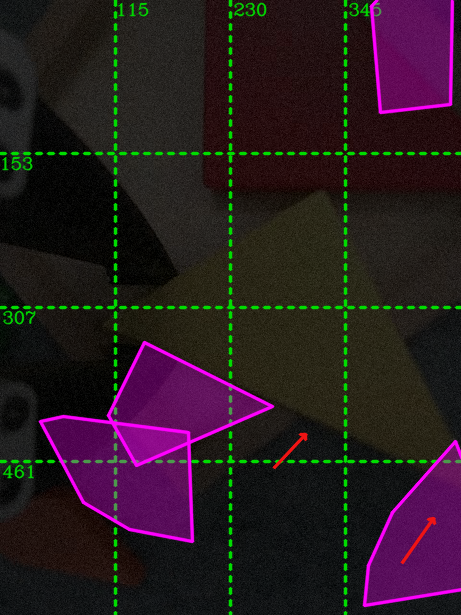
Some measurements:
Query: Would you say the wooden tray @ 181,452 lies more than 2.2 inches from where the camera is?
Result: Yes.
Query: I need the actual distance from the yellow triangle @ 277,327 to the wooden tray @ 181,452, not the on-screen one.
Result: Approx. 2.0 inches.
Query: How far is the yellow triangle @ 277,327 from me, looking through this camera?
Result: Approx. 4.6 inches.
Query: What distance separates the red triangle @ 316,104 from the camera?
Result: Approx. 4.4 inches.
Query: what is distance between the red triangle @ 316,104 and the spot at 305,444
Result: Approx. 3.7 inches.
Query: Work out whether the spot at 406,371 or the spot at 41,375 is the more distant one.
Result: The spot at 406,371.
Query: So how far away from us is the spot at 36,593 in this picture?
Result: Approx. 6.4 inches.
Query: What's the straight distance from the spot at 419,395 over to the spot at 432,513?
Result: Approx. 1.5 inches.
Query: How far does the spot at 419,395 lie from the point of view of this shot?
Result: Approx. 4.3 inches.
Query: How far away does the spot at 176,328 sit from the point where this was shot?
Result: Approx. 5.0 inches.
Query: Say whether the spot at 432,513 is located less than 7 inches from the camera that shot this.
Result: Yes.
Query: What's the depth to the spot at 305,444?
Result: Approx. 5.0 inches.
